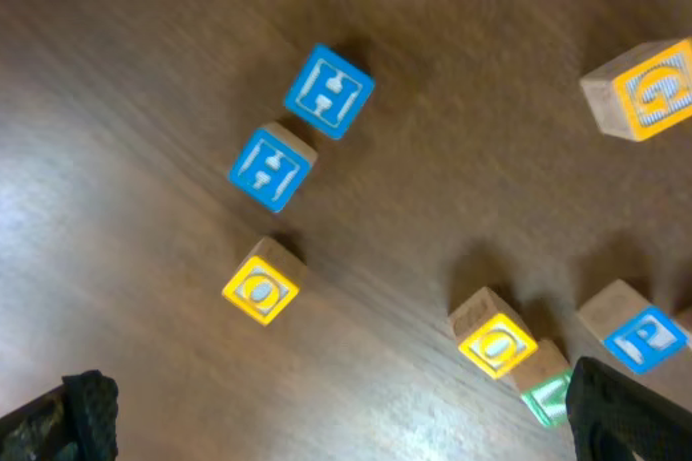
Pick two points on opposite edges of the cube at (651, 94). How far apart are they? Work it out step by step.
Actual size ≈ 3.8 cm
Edges: (629, 50), (667, 126)
Size in the image = √((667 - 629)² + (126 - 50)²) = 85 px
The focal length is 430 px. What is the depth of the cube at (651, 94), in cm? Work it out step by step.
Depth = focal length · actual size / size in the image = 430 · 3.8 / 85 = 19.2 cm
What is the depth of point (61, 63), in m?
0.22
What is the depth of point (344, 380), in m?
0.28
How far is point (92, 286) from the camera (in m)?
0.27
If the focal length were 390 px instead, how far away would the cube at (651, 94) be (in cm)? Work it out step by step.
Depth = focal length · actual size / size in the image = 390 · 3.8 / 85 = 17.4 cm
